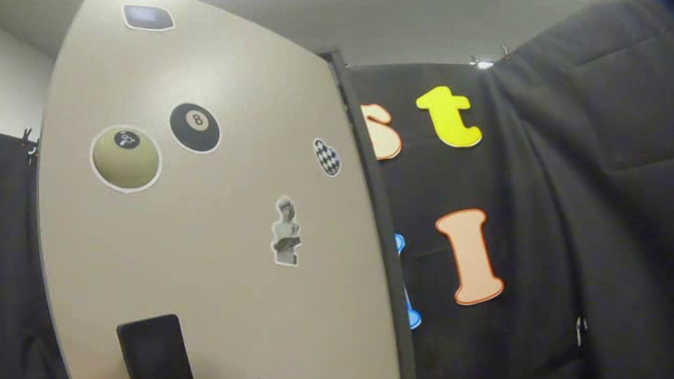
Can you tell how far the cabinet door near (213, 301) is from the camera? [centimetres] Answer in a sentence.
The camera sees the cabinet door near (213, 301) at a depth of 17.7 centimetres.
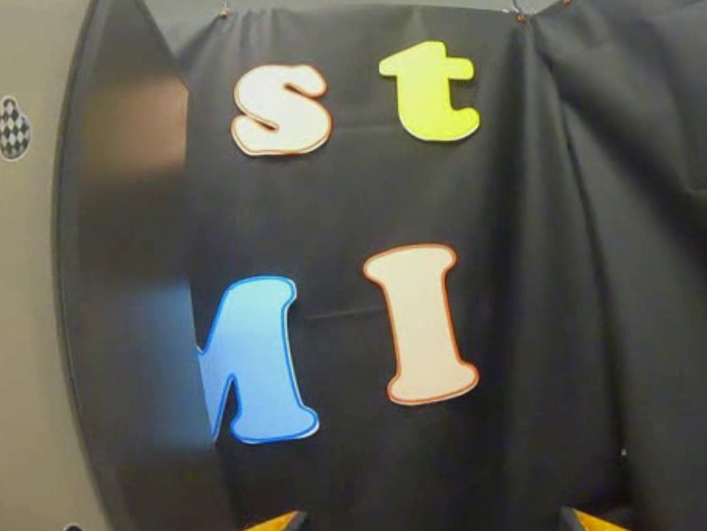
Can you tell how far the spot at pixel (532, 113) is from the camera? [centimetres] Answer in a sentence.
The camera sees the spot at pixel (532, 113) at a depth of 95.8 centimetres.
